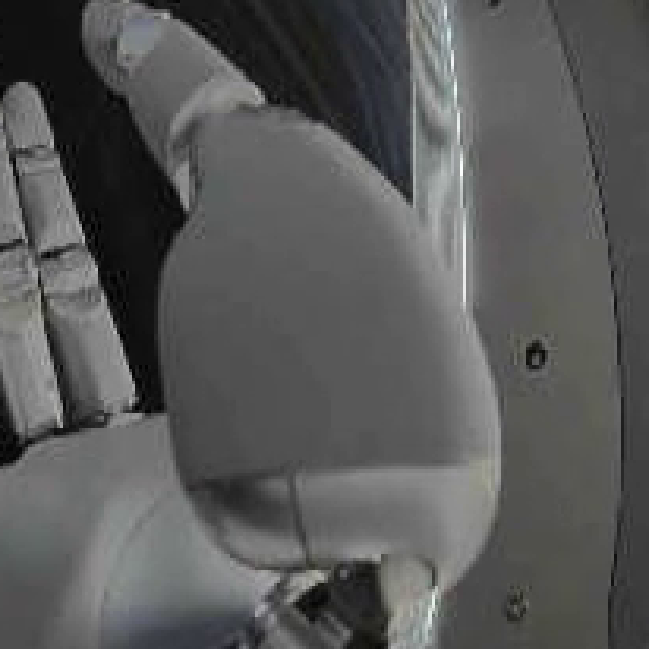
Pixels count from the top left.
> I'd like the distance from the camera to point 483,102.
1.61 m
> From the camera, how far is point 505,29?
1.58 m
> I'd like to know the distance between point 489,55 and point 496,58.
0.03 m
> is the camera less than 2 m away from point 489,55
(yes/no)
Yes
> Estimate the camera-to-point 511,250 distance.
1.50 m
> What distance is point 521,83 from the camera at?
1.54 m
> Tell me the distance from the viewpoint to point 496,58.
1.59 m
